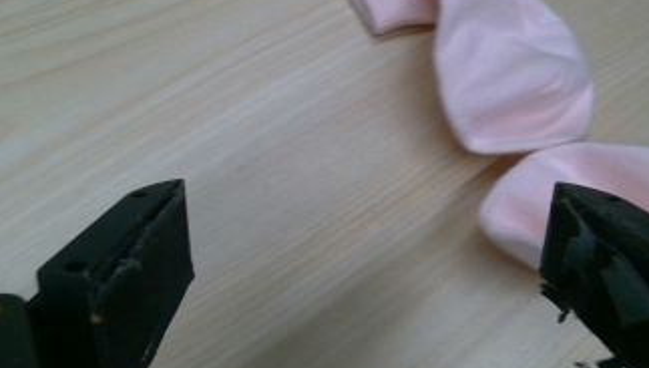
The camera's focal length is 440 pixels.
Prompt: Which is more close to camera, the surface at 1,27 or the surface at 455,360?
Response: The surface at 455,360.

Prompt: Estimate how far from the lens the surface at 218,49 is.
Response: ~159 millimetres.

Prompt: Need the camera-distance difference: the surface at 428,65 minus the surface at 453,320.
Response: ~34 millimetres.

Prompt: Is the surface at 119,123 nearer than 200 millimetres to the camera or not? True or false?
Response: True.

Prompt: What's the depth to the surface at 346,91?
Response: ~159 millimetres.

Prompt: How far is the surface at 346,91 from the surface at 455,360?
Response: ~96 millimetres.

